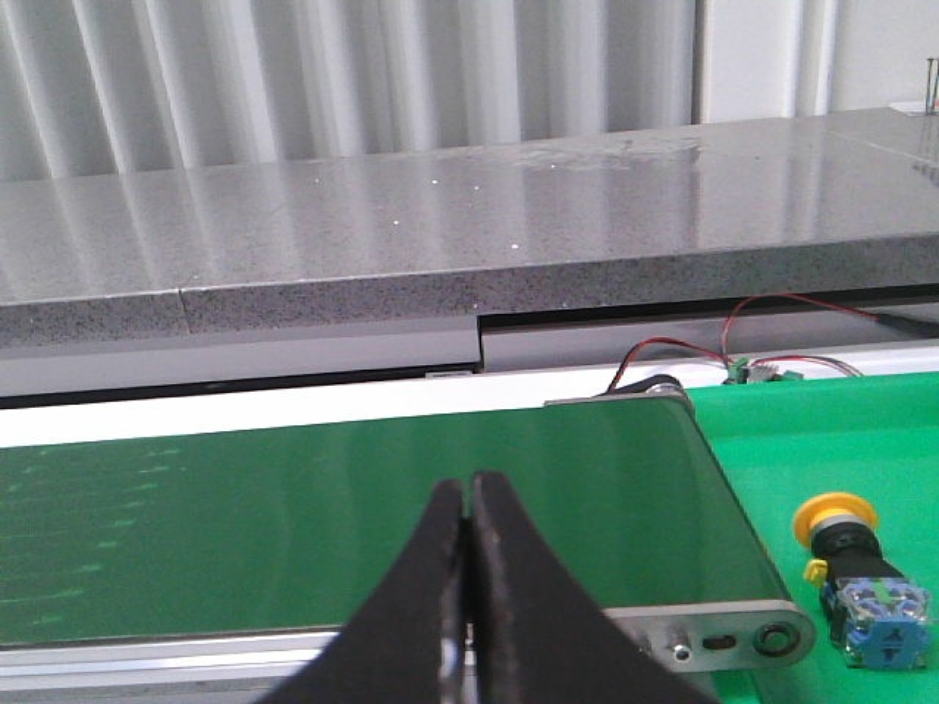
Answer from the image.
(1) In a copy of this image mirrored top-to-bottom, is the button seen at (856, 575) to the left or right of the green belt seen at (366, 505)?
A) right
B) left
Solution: A)
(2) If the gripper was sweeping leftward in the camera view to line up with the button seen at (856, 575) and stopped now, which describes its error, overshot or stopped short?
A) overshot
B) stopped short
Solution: A)
